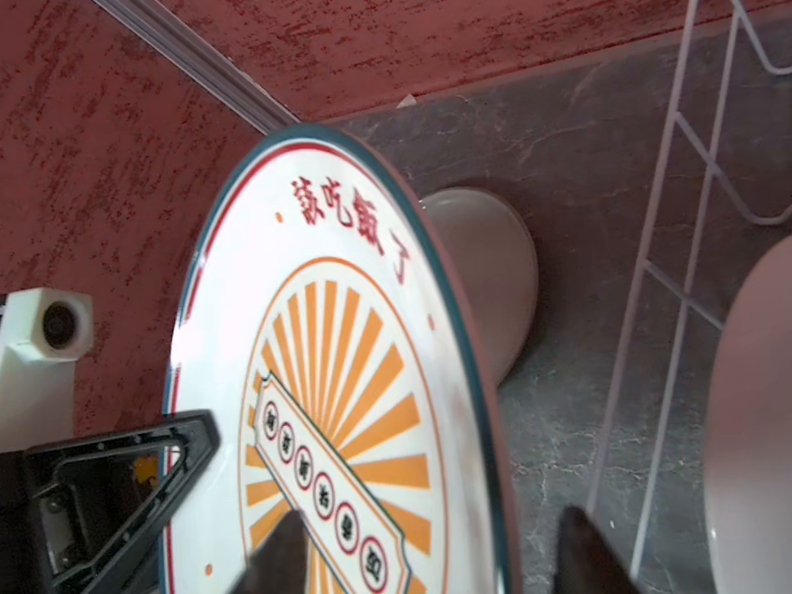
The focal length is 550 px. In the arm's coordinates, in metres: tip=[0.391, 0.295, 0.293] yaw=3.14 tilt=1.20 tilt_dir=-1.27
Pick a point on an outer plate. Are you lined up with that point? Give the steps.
Outer plate: at (321, 338)
Spot straight below the gripper: (469, 558)
Gap right in the picture ≈ -0.058 m
Gap up in the picture ≈ 0.063 m
Picture right, in the arm's axes = (cos(yaw), sin(yaw)) = (cos(3.14), sin(3.14)) = (-1.000, 0.002)
Picture up, in the arm's axes = (-sin(yaw), cos(yaw)) = (-0.002, -1.000)
Move = gap right × picture right + gap up × picture up = -0.058 × (-1.000, 0.002) + 0.063 × (-0.002, -1.000) = (0.058, -0.063) m
Target = tip + move = (0.391, 0.295) + (0.058, -0.063) = (0.449, 0.232) m
Distance to move = √(0.058² + (-0.063)²) = 0.086 m
Lined up (within 0.02 m)? 0.086 ≥ 0.02, so no
